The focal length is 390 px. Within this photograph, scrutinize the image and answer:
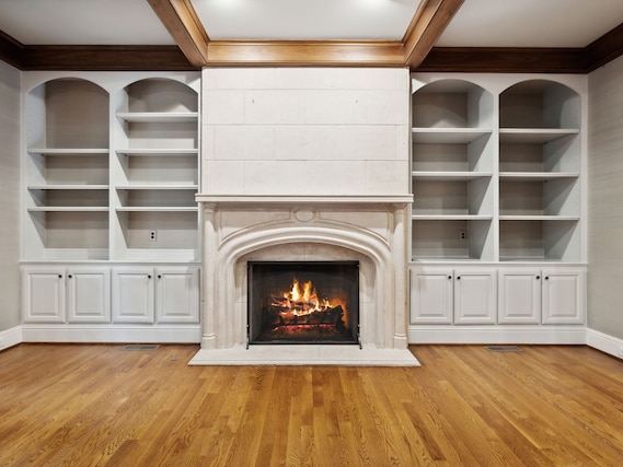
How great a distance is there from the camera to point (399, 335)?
3565 mm

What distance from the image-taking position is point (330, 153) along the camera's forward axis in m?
3.57

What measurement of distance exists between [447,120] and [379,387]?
2.84 meters

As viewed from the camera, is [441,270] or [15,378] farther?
[441,270]

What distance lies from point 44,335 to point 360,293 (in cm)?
309

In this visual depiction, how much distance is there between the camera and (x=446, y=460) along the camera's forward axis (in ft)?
6.27

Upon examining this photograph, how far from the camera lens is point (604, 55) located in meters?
3.55

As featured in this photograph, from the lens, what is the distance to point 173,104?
406cm

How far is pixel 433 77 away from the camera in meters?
3.76

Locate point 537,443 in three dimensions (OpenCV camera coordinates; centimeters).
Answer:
(118, 110, 209)

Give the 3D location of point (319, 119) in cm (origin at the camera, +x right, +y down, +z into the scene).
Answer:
(7, -103, 358)

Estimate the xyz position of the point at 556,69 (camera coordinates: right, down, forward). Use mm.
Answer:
(2339, -1568, 3792)

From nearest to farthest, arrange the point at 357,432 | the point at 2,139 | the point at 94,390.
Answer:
1. the point at 357,432
2. the point at 94,390
3. the point at 2,139

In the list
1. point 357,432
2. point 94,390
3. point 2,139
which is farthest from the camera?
point 2,139

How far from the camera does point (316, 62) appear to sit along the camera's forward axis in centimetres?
354

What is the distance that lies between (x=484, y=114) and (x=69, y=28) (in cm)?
388

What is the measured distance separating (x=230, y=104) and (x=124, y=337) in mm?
2440

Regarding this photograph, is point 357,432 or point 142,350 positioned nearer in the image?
point 357,432

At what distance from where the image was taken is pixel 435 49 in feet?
12.2

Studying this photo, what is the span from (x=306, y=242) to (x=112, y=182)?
196cm

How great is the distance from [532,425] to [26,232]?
176 inches

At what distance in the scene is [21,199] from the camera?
378 cm

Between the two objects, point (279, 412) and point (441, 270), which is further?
point (441, 270)
